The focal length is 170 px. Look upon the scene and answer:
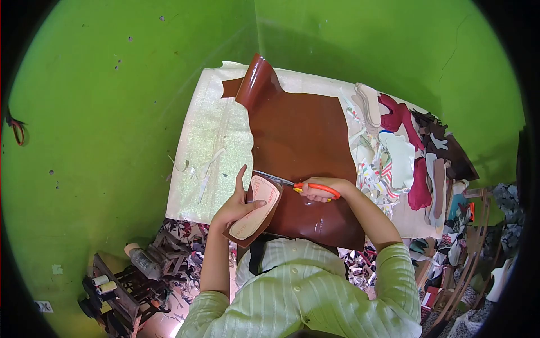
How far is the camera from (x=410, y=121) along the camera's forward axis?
1.767 ft

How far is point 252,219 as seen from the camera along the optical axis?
385 millimetres

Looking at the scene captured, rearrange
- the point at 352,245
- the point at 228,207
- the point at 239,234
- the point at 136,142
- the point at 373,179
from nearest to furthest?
the point at 239,234 < the point at 228,207 < the point at 352,245 < the point at 373,179 < the point at 136,142

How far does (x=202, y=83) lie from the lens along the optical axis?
596 mm

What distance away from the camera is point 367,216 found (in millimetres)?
335

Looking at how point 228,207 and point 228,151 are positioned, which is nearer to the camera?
point 228,207

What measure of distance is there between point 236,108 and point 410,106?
78.1 centimetres

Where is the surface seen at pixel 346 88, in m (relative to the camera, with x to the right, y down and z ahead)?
(0.326, -0.324, 0.584)

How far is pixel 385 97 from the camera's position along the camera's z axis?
56.4 cm

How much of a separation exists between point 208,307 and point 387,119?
2.648 ft

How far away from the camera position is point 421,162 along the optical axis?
0.495m

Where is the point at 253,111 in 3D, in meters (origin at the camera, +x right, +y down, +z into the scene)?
(-0.037, -0.174, 0.501)

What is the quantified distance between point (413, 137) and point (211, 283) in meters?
0.881

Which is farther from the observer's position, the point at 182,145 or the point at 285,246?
the point at 182,145

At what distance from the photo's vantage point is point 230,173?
0.550m

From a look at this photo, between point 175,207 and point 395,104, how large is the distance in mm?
962

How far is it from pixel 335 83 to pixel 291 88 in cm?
18.9

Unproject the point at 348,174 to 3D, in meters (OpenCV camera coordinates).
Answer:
(0.259, 0.013, 0.498)

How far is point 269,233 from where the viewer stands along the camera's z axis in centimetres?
49.7

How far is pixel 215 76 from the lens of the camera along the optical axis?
0.596 metres

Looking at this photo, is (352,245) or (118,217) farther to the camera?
(118,217)

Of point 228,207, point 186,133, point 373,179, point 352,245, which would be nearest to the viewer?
point 228,207

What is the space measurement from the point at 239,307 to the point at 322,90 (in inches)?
26.73
